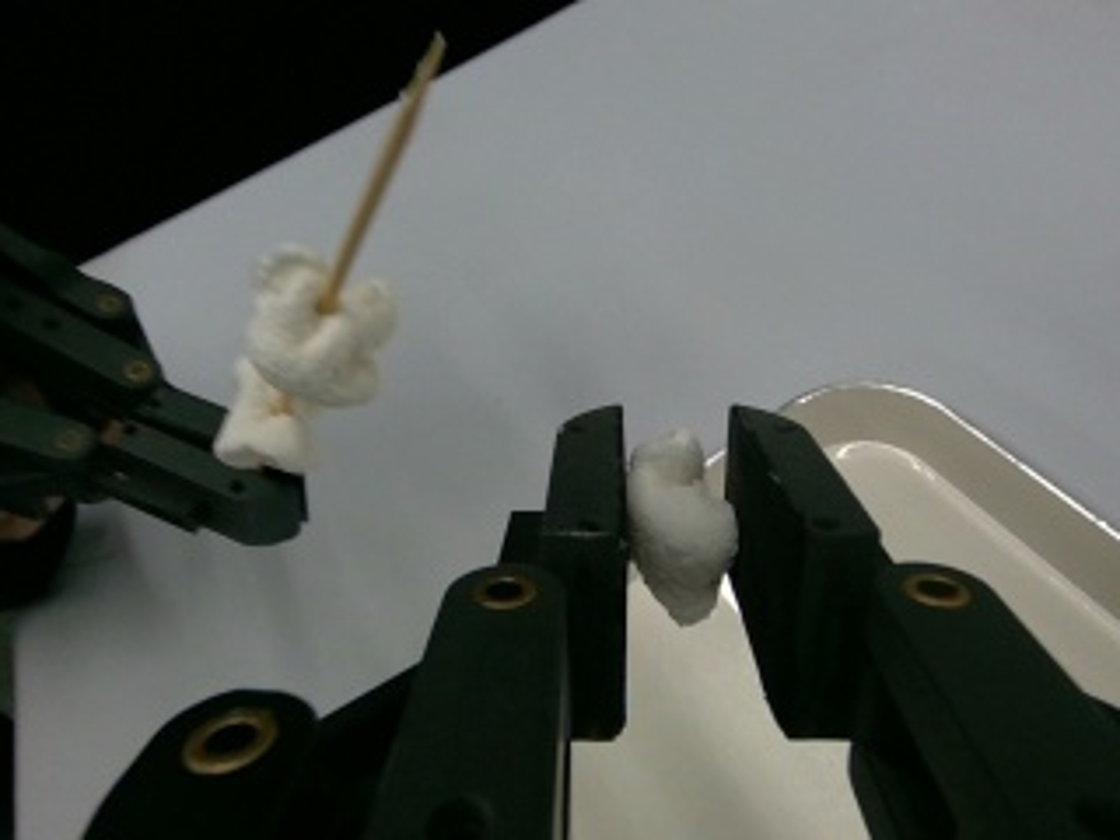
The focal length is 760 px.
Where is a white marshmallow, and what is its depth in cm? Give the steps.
Location: (680, 519)
Endpoints: (641, 450), (716, 601)
Apparent size = √((716 - 641)² + (601 - 450)²) = 169 px
Actual size ≈ 2.0 cm
Distance = focal length · actual size / apparent size = 760 · 2.0 / 169 = 9.0 cm
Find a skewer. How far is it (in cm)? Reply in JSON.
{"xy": [330, 299], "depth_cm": 12.6}
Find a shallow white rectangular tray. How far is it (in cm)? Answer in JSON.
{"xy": [701, 775], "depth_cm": 17.4}
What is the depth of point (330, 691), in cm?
21.5
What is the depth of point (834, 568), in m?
0.073
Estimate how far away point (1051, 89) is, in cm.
29.3
